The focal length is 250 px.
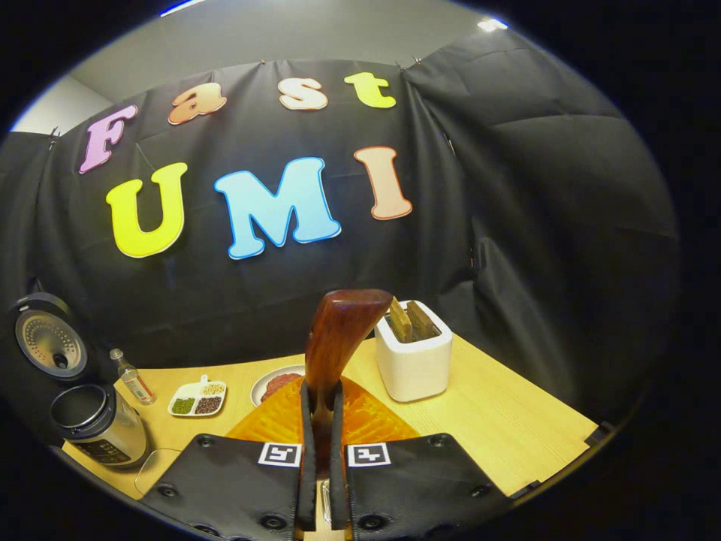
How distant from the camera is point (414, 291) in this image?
2.972 feet

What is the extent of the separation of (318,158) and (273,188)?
0.193m

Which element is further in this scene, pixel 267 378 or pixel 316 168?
pixel 316 168

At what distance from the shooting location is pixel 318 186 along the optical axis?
74.0 centimetres

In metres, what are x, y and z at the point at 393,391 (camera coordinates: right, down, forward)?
(0.074, 0.269, 0.422)

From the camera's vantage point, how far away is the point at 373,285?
0.843 m

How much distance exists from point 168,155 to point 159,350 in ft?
2.746

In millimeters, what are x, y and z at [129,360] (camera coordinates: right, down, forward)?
(-938, 432, 571)

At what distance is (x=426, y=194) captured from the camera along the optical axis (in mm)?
850

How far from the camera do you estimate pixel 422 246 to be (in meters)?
0.878

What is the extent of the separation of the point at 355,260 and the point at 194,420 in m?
0.725

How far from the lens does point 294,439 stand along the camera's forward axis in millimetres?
69

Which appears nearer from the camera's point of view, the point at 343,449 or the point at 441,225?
the point at 343,449

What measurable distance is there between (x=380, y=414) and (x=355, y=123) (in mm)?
969

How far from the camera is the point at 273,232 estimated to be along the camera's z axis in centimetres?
71.1

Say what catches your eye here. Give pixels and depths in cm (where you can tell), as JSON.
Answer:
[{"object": "wooden spoon", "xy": [337, 338], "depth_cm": 9.9}, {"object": "wooden table", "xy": [501, 421]}, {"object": "rice cooker", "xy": [99, 424]}, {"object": "chopstick holder", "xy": [414, 357], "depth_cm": 38.5}, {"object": "small bottle", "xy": [133, 379]}]

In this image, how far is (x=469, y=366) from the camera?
0.489 meters

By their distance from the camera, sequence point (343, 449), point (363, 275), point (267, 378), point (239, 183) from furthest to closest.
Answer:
point (363, 275)
point (239, 183)
point (267, 378)
point (343, 449)
